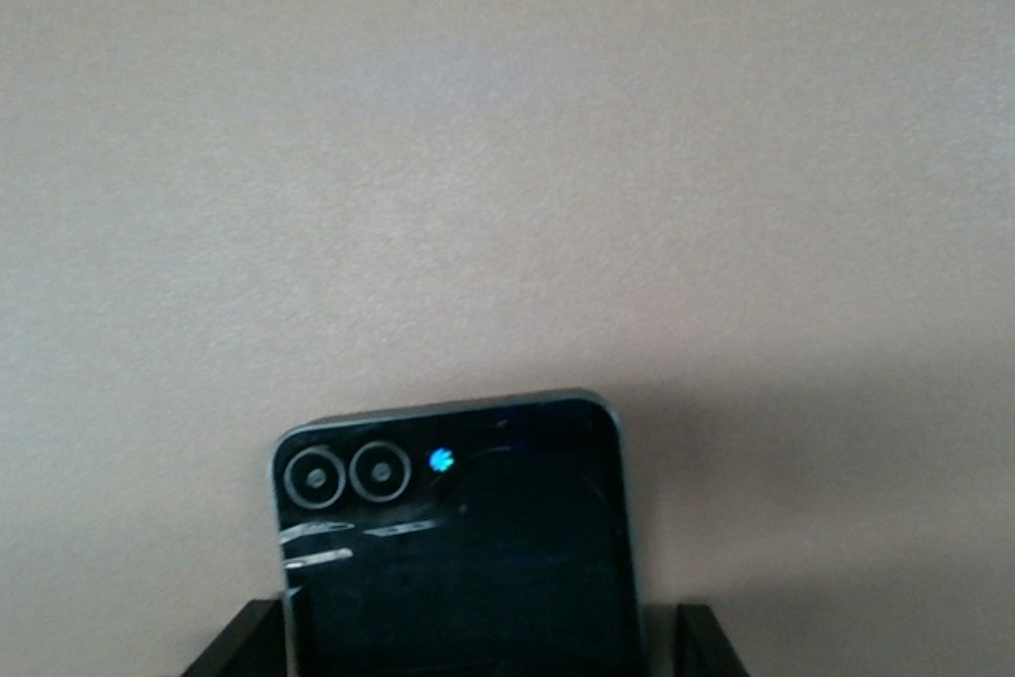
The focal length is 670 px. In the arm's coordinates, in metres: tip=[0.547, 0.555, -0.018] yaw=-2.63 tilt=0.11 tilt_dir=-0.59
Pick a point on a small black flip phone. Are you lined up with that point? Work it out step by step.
Small black flip phone: pixel (459, 602)
Where the gripper would land: (486, 620)
Offset right in the image ≈ -0.002 m
Offset up in the image ≈ 0.016 m
Image right, in the arm's axes = (cos(yaw), sin(yaw)) = (cos(-2.63), sin(-2.63)) = (-0.872, -0.490)
Image up, in the arm's axes = (-sin(yaw), cos(yaw)) = (0.490, -0.872)
Move = offset right × image right + offset up × image up = -0.002 × (-0.872, -0.490) + 0.016 × (0.490, -0.872) = (0.010, -0.013) m
New position = tip + move = (0.547, 0.555) + (0.010, -0.013) = (0.557, 0.542) m
Length of the move = √(0.010² + (-0.013)²) = 0.016 m
Lined up (within 0.02 m)? 0.016 < 0.02, so yes
